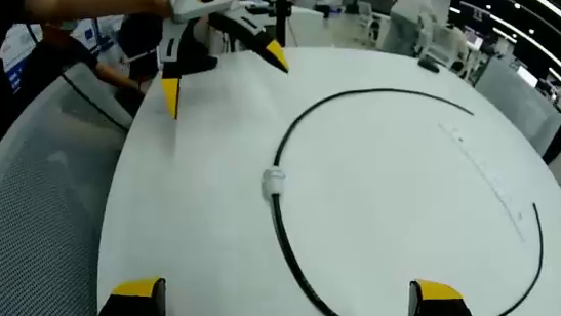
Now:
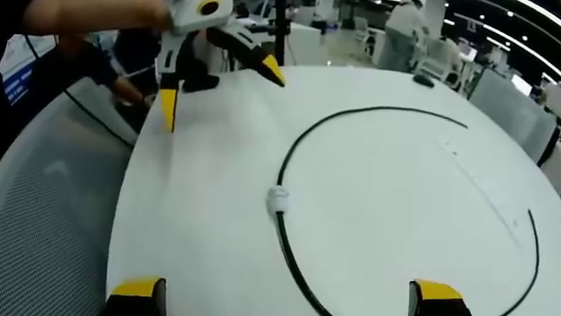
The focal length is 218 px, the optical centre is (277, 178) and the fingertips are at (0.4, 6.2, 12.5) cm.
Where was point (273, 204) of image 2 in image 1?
[269, 185]
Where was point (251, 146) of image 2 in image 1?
[250, 125]
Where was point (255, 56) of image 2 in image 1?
[259, 41]
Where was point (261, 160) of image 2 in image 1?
[259, 141]
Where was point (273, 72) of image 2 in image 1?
[276, 57]
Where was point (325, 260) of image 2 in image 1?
[322, 246]
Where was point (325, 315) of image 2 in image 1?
[320, 306]
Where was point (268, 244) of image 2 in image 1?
[263, 228]
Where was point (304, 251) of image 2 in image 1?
[300, 236]
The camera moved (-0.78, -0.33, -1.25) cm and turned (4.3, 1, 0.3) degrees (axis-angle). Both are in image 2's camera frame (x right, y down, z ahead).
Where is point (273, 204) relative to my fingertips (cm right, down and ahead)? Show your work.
Match in image 1: (269, 185)
Lens distortion: small
With the camera's turn undone = (269, 185) rotated by (-4.3, -1, -0.3) degrees = (265, 202)
Shift in x = 265 − 273 = -8 px, too small to triangulate
Depth ≈ 24.6 cm
Right of the camera = (x − centre x) × depth ÷ focal length = (273 − 277) × 24.6 ÷ 218 = -0.5 cm
Down from the camera = (y − centre y) × depth ÷ focal length = (204 − 178) × 24.6 ÷ 218 = 2.9 cm
Offset = (right, down, depth) − fingertips = (-0.5, 2.9, 24.6) − (0.4, 6.2, 12.5) = (-0.9, -3.3, 12.1) cm
Between the fingers? no
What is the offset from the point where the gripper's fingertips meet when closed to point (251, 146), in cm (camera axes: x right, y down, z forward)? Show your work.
Match in image 1: (250, 125)
Lens distortion: small
With the camera's turn undone = (250, 125) rotated by (-4.3, -1, -0.3) degrees = (246, 142)
Shift in x = 246 − 251 = -5 px, too small to triangulate
Depth ≈ 33.5 cm
Right of the camera = (x − centre x) × depth ÷ focal length = (251 − 277) × 33.5 ÷ 218 = -4.0 cm
Down from the camera = (y − centre y) × depth ÷ focal length = (146 − 178) × 33.5 ÷ 218 = -4.9 cm
Offset = (right, down, depth) − fingertips = (-4.0, -4.9, 33.5) − (0.4, 6.2, 12.5) = (-4.4, -11.1, 21.0) cm
Between the fingers? no
